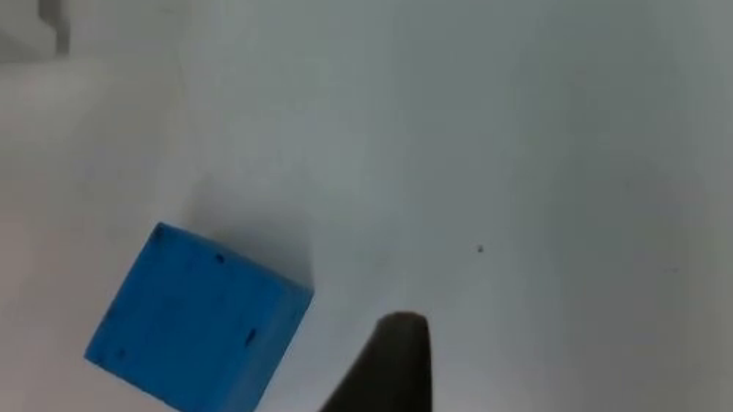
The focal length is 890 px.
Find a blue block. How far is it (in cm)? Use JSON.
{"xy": [200, 323], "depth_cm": 29.4}
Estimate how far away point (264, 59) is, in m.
0.370
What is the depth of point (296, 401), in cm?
33.5
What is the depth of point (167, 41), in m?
0.375
